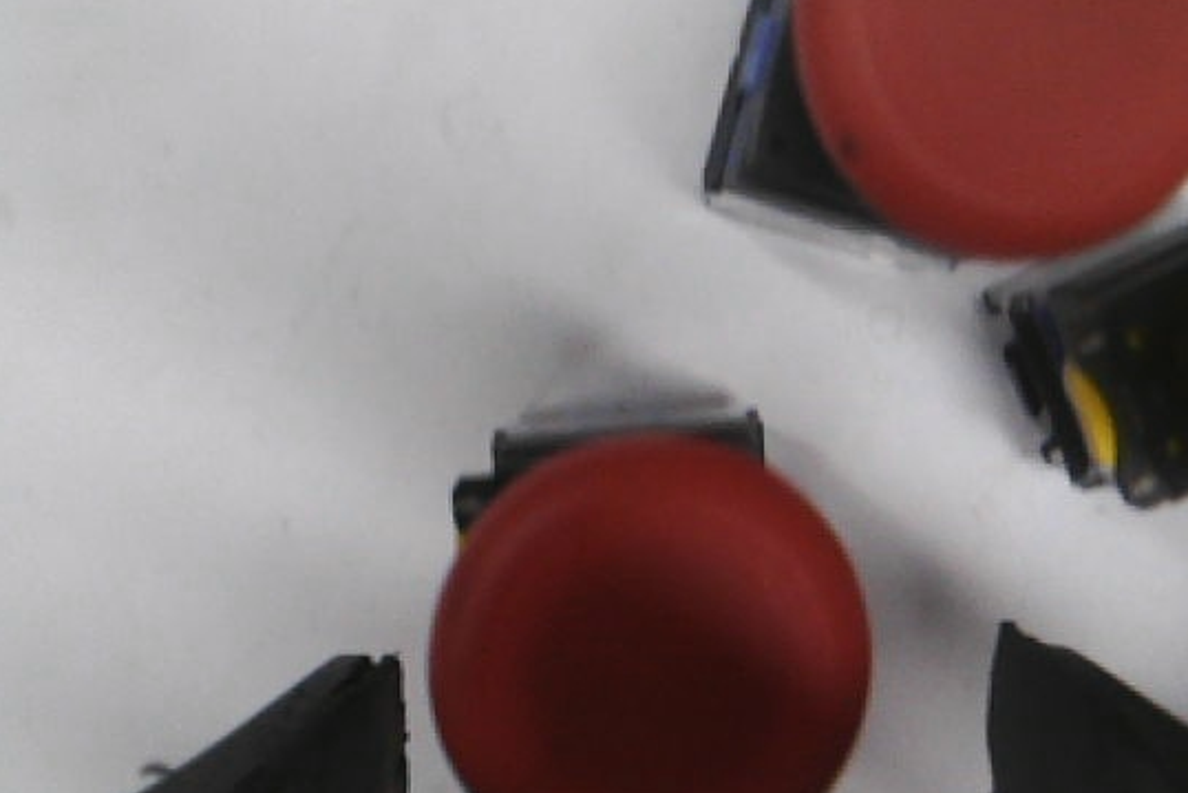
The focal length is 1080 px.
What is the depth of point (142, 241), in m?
0.155
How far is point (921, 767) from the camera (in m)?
0.177
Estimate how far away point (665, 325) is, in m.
0.164
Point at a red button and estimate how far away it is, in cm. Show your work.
Position in the image: (652, 652)
Endpoints: (431, 658), (868, 658)
Apparent span = 868 − 431 = 437 px
Real span ≈ 3.8 cm
Depth = focal length × real span / apparent span = 1080 × 3.8 / 437 = 9.4 cm
